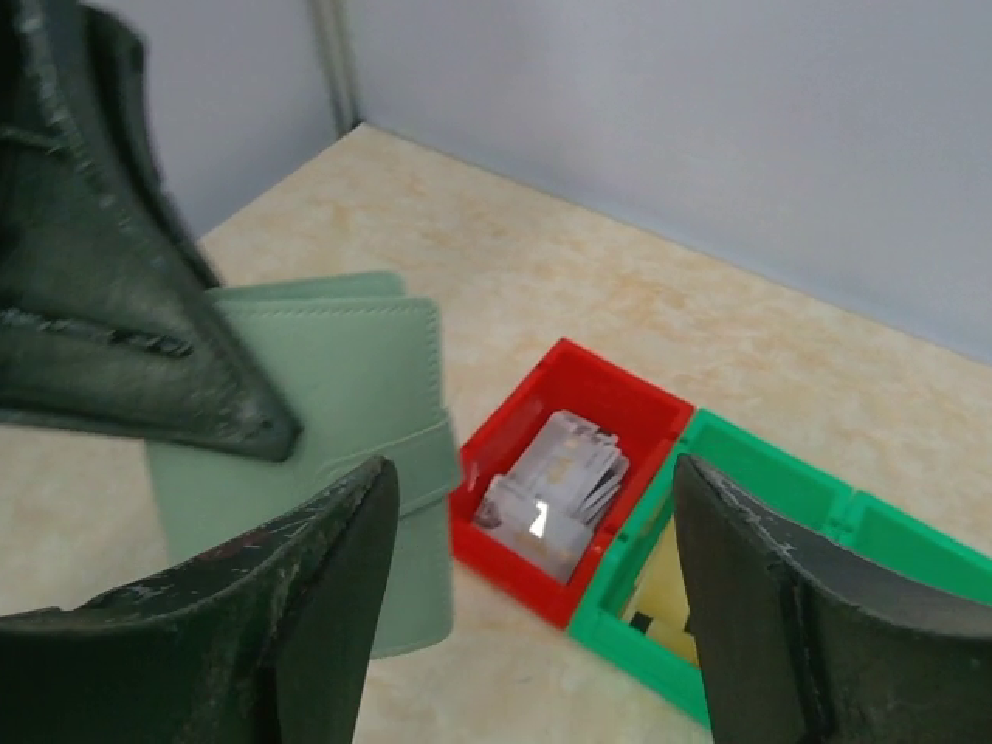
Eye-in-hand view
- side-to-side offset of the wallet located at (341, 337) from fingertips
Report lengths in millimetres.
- 52 mm left to line up with the wallet located at (341, 337).
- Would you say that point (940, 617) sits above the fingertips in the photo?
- No.
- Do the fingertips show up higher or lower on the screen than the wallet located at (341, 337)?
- The fingertips are lower in the image.
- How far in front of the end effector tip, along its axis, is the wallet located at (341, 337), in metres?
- 0.041 m or so.
